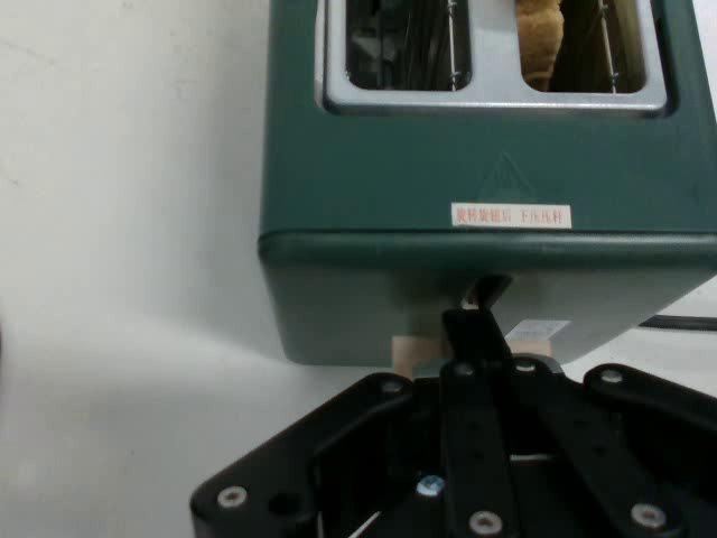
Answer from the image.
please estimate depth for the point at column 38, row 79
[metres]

0.365 metres

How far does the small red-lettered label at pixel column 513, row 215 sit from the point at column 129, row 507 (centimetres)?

21.7 centimetres

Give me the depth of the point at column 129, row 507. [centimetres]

29.4 centimetres

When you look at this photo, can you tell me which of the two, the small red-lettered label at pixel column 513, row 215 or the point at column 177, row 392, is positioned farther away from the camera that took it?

the point at column 177, row 392

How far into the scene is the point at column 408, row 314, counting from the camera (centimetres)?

22.0 centimetres

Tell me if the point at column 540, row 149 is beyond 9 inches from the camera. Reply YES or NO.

NO

